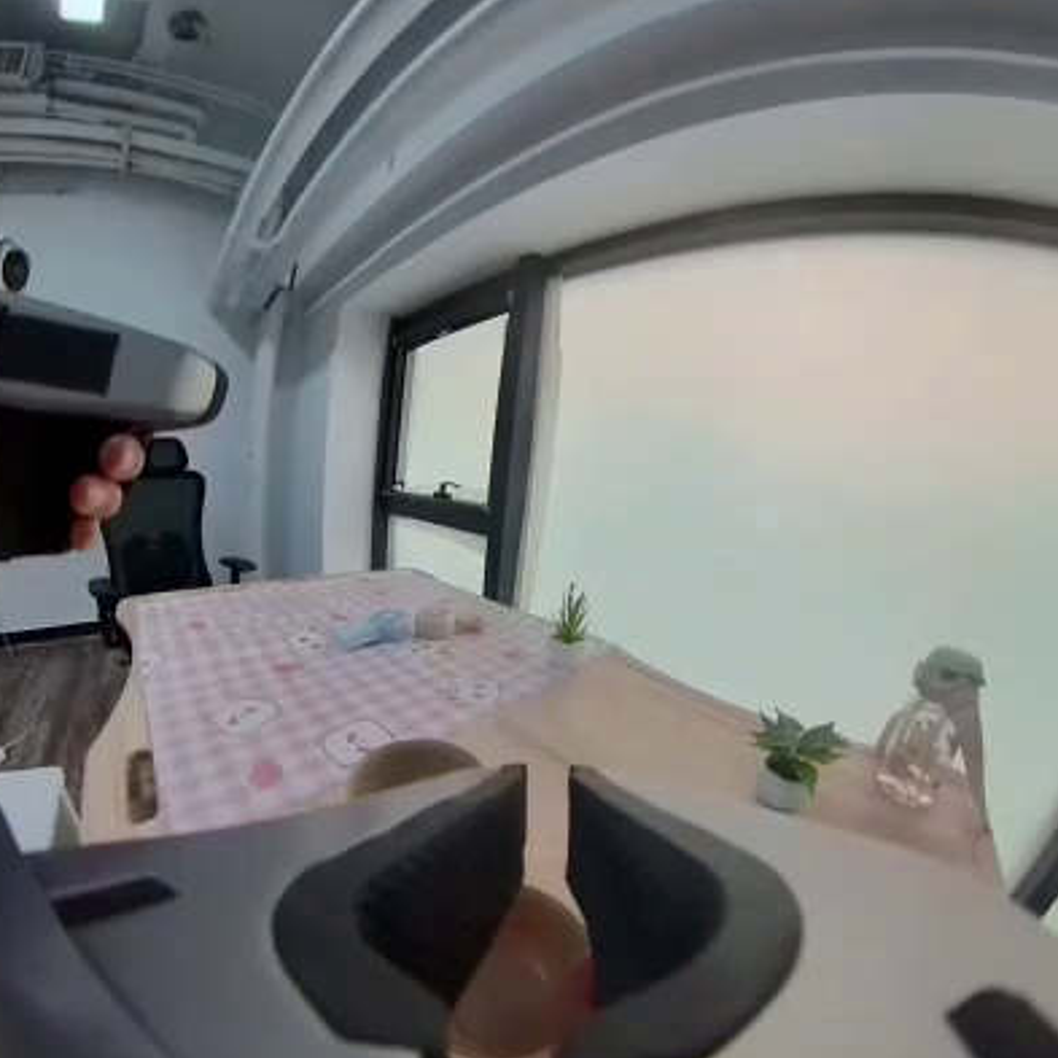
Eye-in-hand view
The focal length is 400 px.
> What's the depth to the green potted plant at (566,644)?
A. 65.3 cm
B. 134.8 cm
A.
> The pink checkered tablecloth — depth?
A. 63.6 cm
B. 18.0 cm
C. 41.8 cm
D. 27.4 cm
C.
